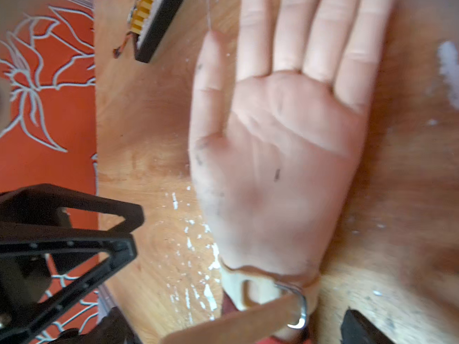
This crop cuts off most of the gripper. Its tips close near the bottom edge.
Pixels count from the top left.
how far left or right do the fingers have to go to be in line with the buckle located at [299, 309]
For the buckle located at [299, 309]: 31 millimeters to the right.

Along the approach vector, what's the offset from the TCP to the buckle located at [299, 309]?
Something like 14 millimeters.

